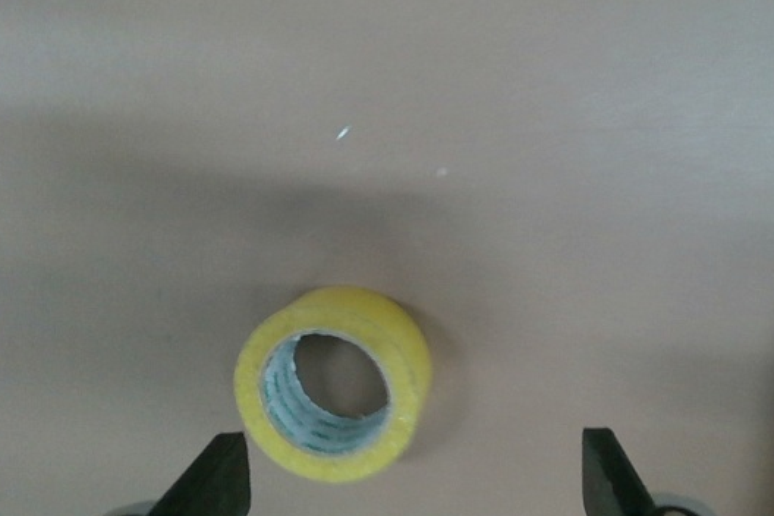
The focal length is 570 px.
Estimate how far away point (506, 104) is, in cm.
32.2
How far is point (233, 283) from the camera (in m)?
0.35
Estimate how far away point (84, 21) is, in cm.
33.9
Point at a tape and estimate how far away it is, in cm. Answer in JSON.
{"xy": [321, 444], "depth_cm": 32.1}
